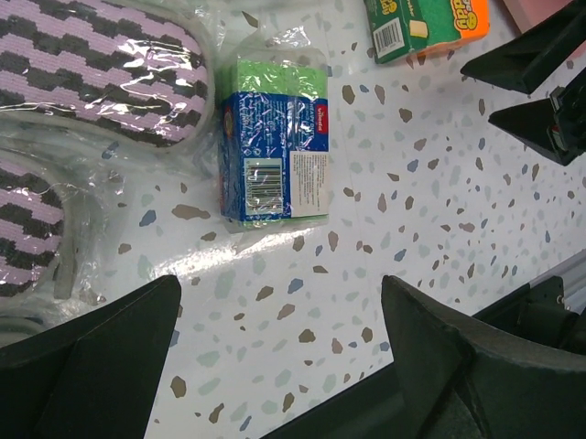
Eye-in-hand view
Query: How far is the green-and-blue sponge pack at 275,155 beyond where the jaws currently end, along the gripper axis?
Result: Approx. 12.6 cm.
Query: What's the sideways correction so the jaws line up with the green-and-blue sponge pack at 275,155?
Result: Left by 0.8 cm.
